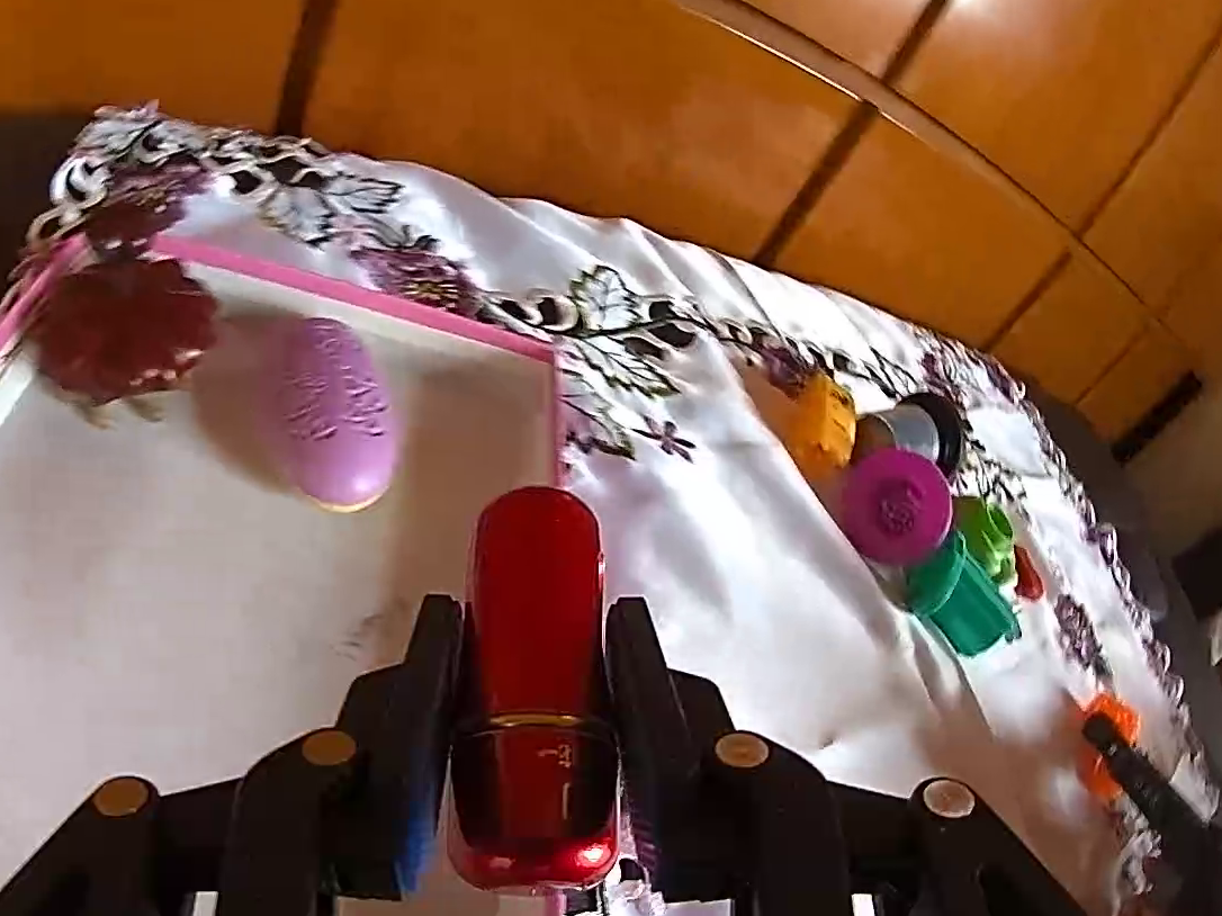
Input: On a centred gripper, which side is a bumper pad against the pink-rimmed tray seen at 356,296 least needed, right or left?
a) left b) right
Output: b) right
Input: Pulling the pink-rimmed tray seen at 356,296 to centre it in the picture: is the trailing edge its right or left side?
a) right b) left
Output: b) left
